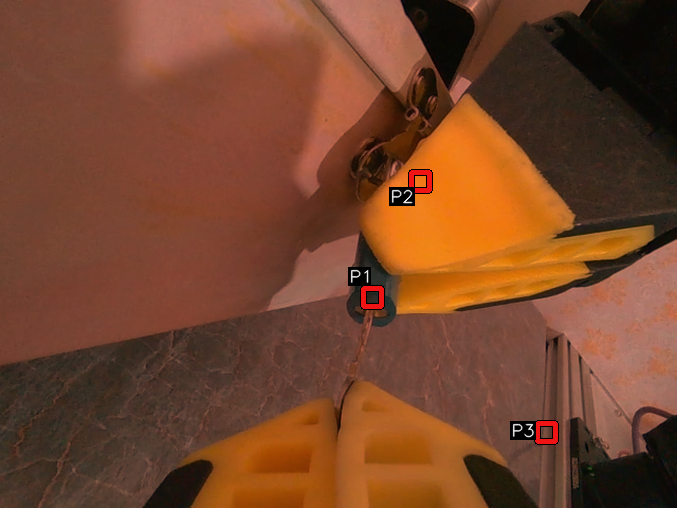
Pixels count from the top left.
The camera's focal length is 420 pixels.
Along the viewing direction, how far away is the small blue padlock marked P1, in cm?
8.8 cm
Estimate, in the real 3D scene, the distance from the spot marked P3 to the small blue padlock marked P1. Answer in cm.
45.0 cm
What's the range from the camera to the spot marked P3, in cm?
43.8 cm
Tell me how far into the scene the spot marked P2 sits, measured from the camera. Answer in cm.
8.4 cm
